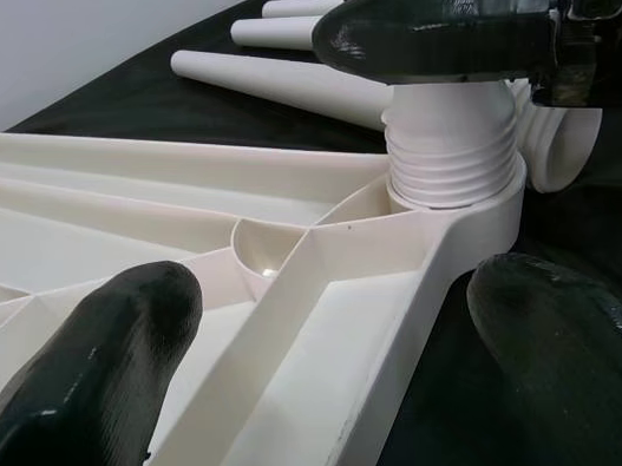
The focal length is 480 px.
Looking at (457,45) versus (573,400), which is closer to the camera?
(573,400)

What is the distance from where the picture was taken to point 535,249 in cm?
21.2

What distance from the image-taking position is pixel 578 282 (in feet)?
0.257

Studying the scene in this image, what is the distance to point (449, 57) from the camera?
0.126m

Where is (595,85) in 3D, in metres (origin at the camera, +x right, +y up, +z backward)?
(0.076, 0.039, -0.131)

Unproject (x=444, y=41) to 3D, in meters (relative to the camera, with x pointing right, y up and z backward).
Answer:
(0.034, 0.049, -0.124)

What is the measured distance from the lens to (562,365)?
0.247ft

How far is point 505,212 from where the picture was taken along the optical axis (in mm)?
187

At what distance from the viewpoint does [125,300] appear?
75 mm

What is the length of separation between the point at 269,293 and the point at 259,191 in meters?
0.104

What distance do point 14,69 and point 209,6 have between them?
24.9 cm

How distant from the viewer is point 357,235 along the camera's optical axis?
0.189 meters

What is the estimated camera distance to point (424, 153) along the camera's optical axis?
17.8 cm

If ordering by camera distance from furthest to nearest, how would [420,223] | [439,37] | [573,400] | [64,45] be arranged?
[64,45] > [420,223] > [439,37] > [573,400]

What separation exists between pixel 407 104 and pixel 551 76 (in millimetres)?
53

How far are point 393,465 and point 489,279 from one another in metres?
0.088

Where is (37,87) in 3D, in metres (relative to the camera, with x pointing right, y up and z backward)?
(-0.284, 0.151, -0.488)

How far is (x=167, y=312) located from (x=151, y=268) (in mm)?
11

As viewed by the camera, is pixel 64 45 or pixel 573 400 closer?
pixel 573 400

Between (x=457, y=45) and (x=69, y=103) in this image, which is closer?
(x=457, y=45)

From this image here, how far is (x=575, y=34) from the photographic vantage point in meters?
0.121

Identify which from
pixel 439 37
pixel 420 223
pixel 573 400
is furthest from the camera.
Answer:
pixel 420 223

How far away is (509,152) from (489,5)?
7.3cm
